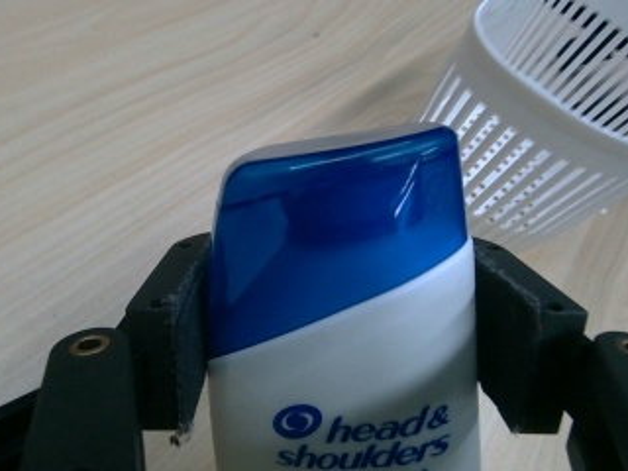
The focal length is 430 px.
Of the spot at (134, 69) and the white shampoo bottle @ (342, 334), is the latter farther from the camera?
no
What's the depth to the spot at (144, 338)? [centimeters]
6.8
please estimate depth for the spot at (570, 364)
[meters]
0.073
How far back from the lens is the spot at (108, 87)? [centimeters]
23.7
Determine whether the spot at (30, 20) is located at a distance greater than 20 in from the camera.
no
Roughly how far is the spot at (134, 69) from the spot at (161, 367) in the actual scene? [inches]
9.1
